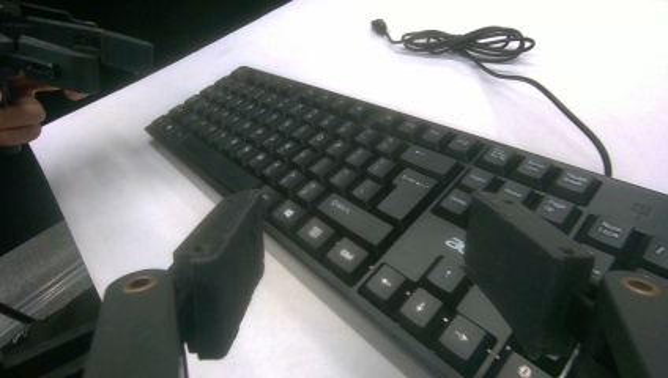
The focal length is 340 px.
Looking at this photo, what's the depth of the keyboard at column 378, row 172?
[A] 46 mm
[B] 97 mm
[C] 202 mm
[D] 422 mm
C
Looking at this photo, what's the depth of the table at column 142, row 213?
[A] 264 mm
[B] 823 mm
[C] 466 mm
A
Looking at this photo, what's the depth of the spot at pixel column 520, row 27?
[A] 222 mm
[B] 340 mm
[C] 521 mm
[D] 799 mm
B
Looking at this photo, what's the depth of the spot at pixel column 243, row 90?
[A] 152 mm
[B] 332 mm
B
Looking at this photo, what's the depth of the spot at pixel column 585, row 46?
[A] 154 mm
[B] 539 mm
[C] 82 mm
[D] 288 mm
D
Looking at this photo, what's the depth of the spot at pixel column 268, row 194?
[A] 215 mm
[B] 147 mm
A
